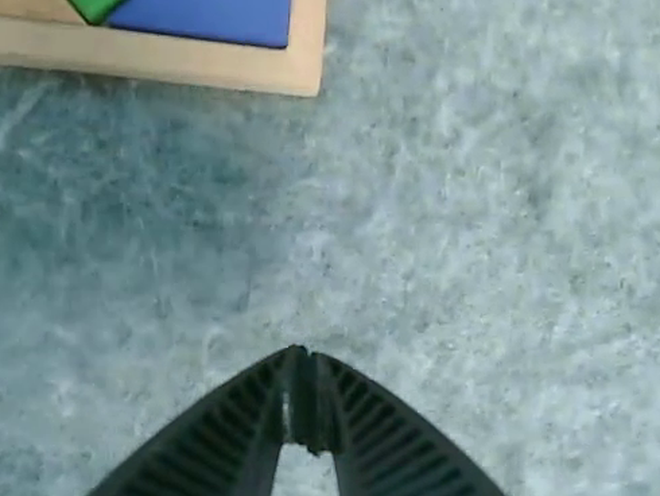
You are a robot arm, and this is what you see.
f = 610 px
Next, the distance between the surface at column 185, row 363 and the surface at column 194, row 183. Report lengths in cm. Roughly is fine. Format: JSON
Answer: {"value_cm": 5}
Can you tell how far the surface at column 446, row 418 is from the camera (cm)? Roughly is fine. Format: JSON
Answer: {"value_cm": 17}
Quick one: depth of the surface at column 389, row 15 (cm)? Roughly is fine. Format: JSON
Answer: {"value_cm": 18}
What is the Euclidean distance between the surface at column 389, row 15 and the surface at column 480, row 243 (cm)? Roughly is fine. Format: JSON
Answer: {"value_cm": 7}
